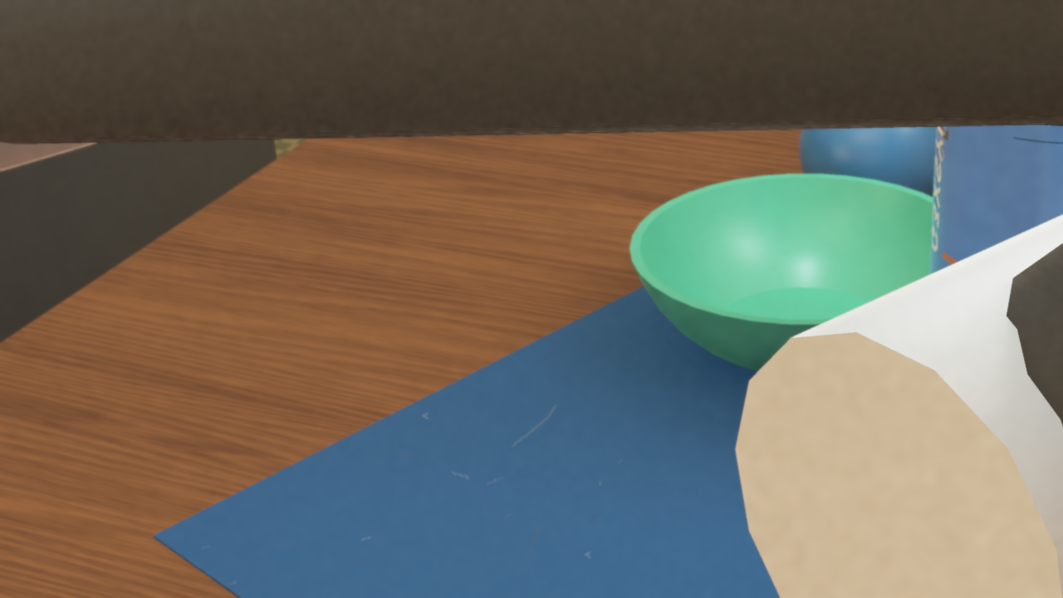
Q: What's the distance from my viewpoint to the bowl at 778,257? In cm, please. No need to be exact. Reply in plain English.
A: The depth is 59 centimetres.
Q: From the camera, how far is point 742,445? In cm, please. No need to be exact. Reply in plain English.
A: 27 centimetres.
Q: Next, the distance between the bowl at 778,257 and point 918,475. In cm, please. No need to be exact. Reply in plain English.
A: Best guess: 35 centimetres.
